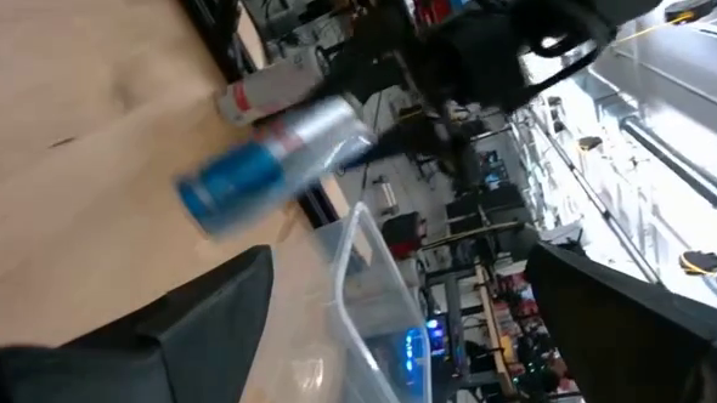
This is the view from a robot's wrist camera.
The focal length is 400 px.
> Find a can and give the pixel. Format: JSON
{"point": [266, 160]}
